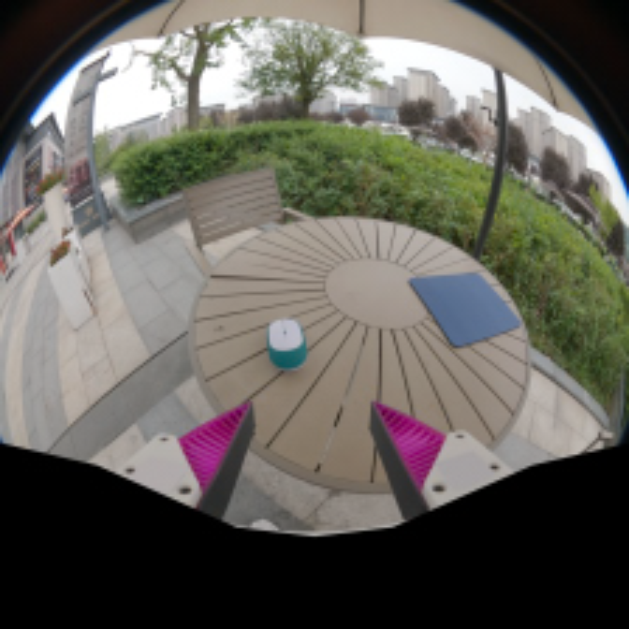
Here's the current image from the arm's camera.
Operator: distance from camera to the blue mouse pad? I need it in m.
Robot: 0.470m.
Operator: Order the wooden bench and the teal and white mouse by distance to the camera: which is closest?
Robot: The teal and white mouse.
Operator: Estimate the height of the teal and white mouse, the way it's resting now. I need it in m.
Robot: 0.033m.
